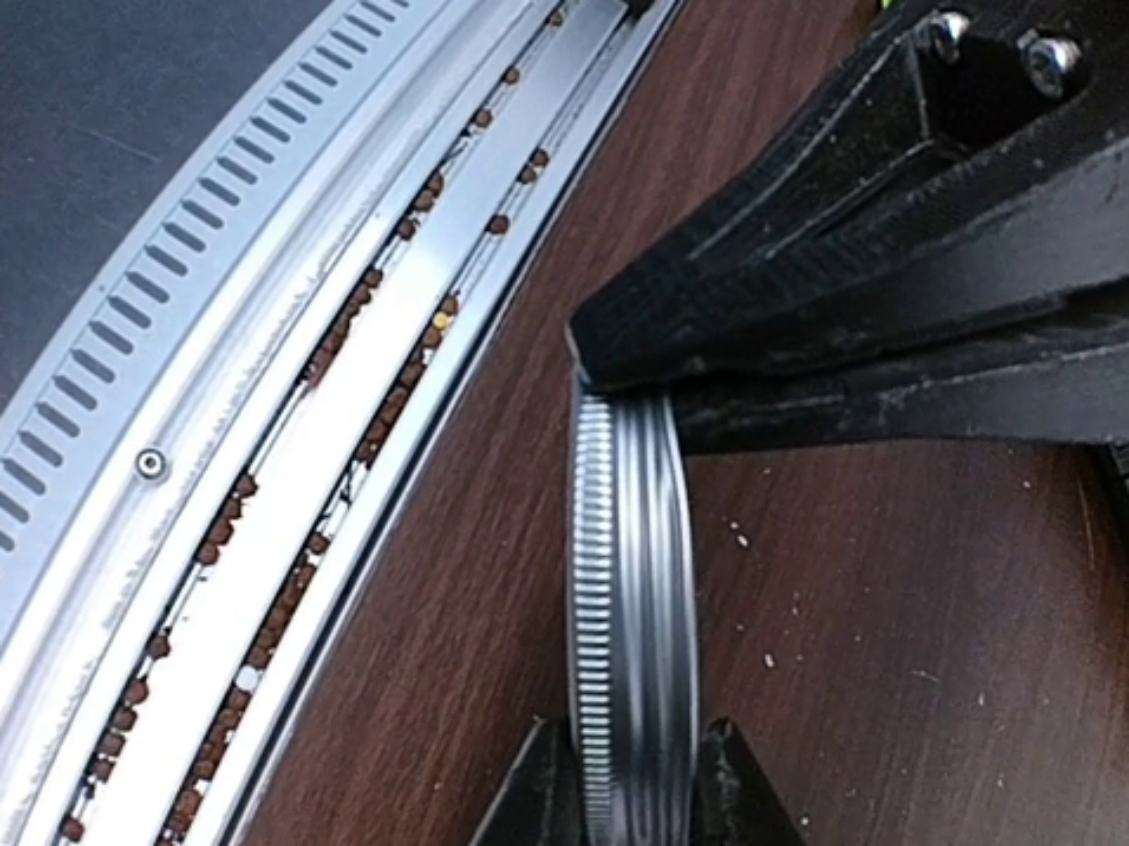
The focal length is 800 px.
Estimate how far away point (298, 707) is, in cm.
22.1
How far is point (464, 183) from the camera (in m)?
0.312
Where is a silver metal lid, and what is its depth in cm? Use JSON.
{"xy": [636, 672], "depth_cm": 7.5}
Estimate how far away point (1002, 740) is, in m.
0.332
